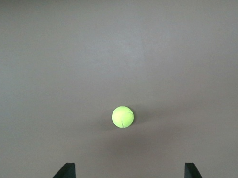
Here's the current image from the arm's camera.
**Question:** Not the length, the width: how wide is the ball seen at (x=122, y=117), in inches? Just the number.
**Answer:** 2.6

